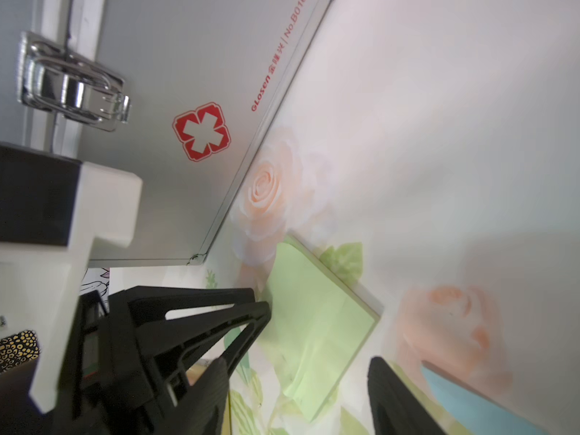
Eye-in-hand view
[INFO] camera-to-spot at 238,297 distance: 18.4 centimeters
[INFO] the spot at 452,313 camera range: 10.6 centimeters
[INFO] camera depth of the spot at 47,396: 10.4 centimeters
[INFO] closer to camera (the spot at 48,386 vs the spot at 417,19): the spot at 48,386
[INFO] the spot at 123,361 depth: 11.1 centimeters
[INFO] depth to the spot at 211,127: 17.9 centimeters
